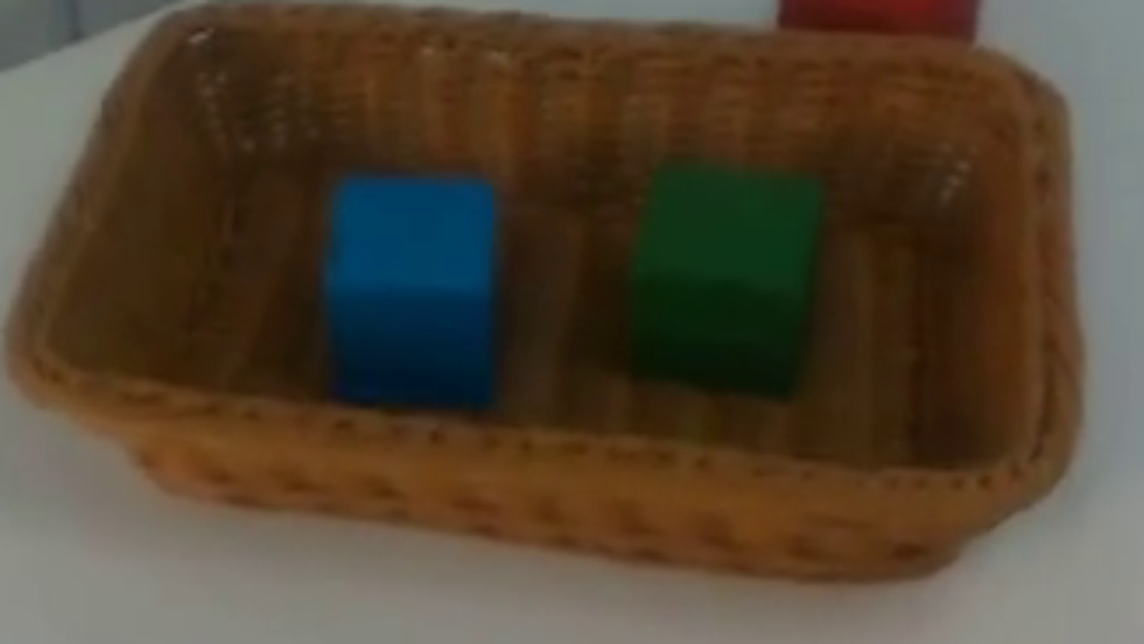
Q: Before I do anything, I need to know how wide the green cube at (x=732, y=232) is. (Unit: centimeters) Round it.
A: About 5 cm.
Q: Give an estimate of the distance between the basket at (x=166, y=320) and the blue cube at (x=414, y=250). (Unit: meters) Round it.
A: 0.09 m
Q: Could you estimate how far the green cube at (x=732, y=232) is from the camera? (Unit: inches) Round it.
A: I'd say 24 in.
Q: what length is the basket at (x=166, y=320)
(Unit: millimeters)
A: Looks like 291 mm.
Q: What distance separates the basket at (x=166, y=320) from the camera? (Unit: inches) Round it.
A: That's 27 in.
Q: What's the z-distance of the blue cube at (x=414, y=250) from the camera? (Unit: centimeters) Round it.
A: It's 62 cm away.
